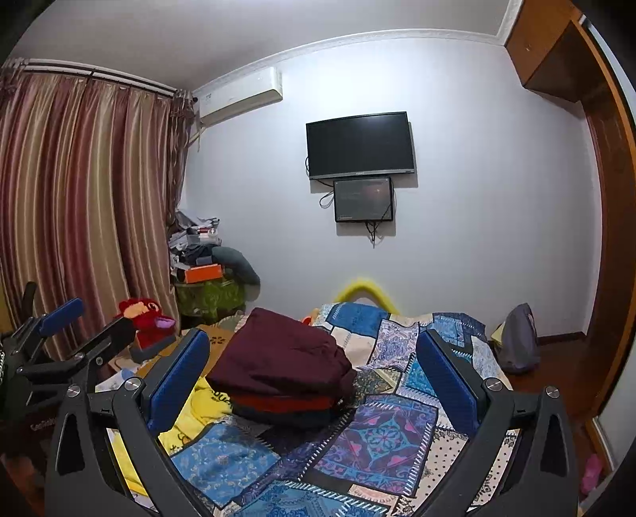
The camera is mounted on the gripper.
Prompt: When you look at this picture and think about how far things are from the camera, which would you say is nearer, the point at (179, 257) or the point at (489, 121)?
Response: The point at (489, 121).

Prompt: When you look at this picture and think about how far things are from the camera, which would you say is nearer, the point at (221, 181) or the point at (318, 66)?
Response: The point at (318, 66).

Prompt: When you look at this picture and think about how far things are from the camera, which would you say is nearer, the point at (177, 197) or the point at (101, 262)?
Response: The point at (101, 262).

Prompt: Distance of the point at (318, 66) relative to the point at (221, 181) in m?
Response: About 1.26 m.

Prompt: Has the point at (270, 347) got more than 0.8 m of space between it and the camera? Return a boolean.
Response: False

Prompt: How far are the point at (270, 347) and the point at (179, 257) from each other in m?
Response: About 1.63 m.

